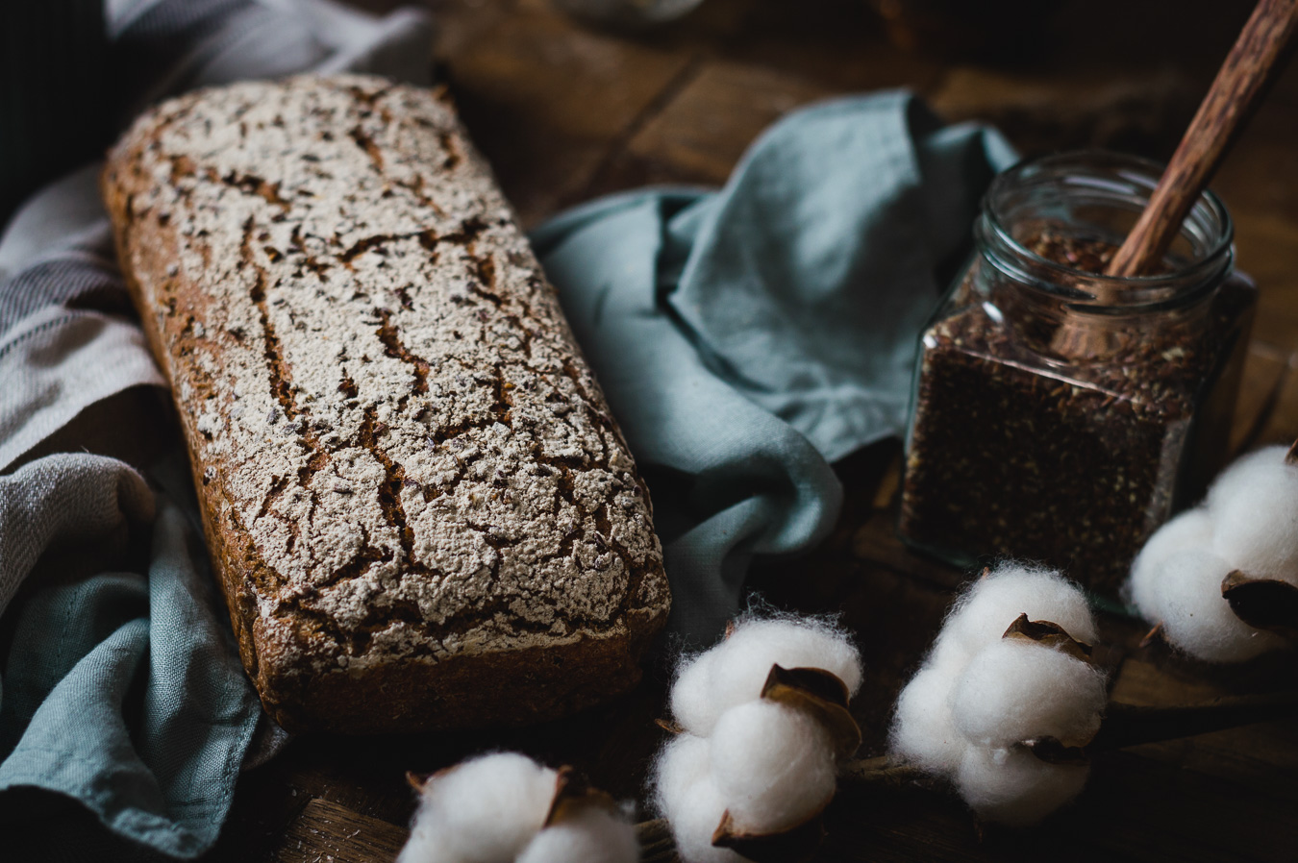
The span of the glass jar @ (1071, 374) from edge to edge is 7.9cm.
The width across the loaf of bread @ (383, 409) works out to 9.6cm.
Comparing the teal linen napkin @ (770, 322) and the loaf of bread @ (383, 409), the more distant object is the teal linen napkin.
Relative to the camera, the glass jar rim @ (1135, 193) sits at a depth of 39.4cm.
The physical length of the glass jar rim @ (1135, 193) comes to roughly 6.7cm.
